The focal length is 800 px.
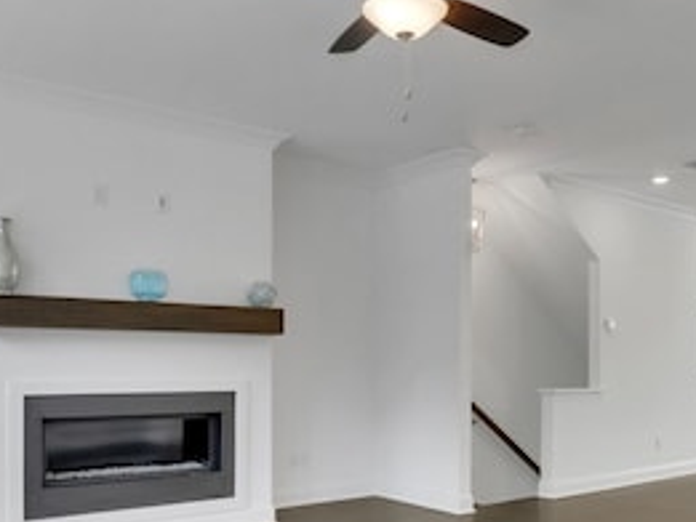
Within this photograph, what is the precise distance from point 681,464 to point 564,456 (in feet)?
6.20

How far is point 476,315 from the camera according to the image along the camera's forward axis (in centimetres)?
818

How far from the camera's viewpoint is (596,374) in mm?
7289

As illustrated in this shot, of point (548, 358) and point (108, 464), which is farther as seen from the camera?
point (548, 358)

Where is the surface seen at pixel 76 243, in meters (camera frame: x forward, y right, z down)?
(5.19, -1.65, -0.07)

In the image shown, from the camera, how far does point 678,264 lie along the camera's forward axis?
8.32 meters

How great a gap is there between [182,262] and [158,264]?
6.5 inches

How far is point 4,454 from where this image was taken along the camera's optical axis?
477cm

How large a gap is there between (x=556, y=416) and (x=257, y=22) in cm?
441

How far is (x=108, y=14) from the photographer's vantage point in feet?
13.4

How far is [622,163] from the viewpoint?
21.7ft

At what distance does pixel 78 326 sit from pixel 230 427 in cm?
126

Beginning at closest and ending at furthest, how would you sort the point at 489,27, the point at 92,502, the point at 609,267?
the point at 489,27 < the point at 92,502 < the point at 609,267

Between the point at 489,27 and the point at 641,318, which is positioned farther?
the point at 641,318

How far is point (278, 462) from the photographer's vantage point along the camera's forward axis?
638 centimetres

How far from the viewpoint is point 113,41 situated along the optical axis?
441cm

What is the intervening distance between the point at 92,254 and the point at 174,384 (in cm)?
98

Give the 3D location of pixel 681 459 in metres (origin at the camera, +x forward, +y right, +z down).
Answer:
(7.91, 3.53, 2.10)

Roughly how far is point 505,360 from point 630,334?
1.34 metres

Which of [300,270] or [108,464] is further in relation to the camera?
[300,270]

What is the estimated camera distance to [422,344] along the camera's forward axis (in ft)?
21.1

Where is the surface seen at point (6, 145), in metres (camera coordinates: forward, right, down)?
(5.03, -1.96, -0.63)

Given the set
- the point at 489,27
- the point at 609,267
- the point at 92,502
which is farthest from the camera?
the point at 609,267
